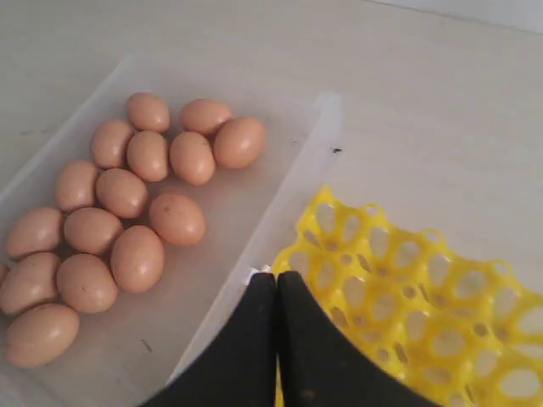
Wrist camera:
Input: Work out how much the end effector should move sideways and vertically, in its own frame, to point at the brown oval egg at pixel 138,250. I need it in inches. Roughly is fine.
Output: It's 4 inches to the left and 4 inches down in the gripper's frame.
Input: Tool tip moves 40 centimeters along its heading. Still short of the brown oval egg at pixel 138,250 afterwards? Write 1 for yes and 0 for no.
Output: 0
